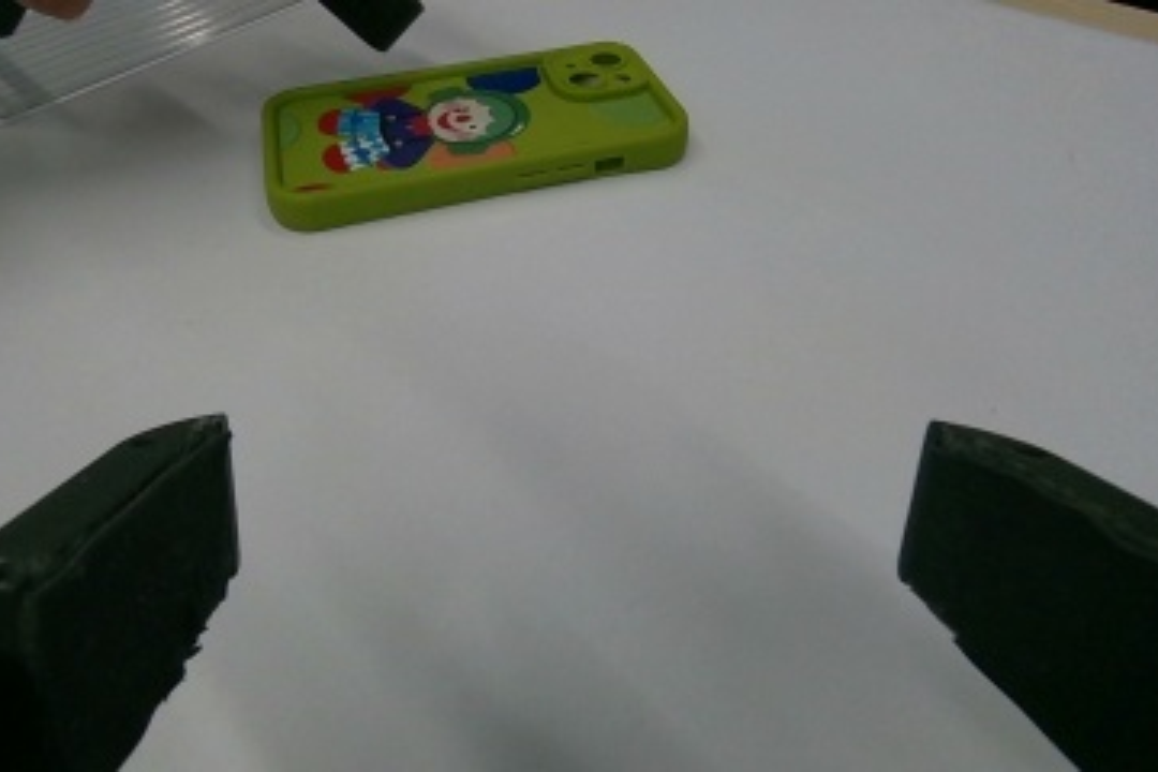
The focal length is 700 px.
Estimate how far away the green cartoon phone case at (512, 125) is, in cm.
25.3
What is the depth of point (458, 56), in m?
0.314
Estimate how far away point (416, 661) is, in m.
0.147
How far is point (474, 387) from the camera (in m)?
0.193
